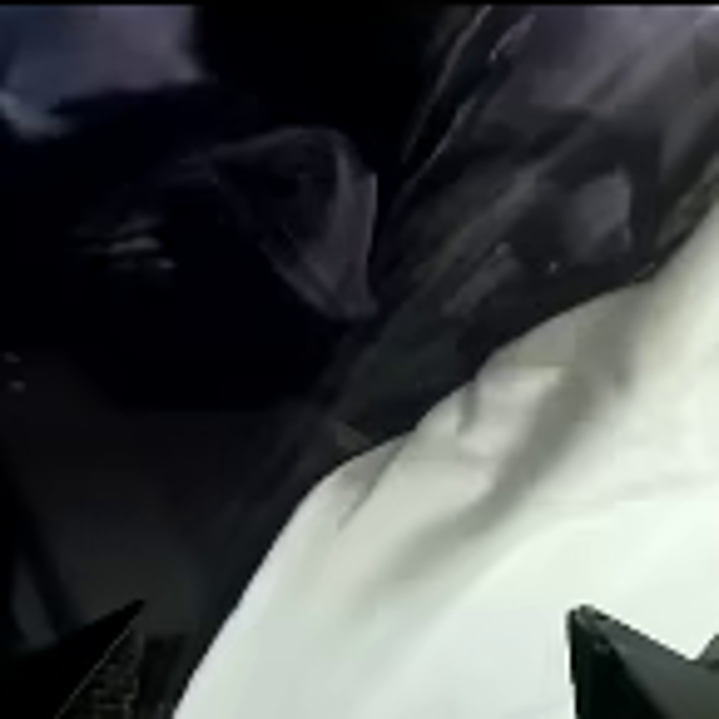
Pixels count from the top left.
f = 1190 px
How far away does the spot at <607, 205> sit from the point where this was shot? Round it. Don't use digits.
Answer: Twenty-four centimetres.
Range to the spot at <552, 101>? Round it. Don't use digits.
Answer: Twenty-two centimetres.
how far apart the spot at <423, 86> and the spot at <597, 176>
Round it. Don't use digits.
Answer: Five centimetres.
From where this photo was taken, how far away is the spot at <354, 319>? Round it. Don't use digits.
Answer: Twenty-three centimetres.
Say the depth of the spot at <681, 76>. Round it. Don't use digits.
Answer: Twenty-three centimetres.
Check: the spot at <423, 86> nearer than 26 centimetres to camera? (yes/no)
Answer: Yes.
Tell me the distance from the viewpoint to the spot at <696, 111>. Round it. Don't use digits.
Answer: Twenty-four centimetres.
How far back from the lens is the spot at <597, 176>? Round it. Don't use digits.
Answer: Twenty-four centimetres.
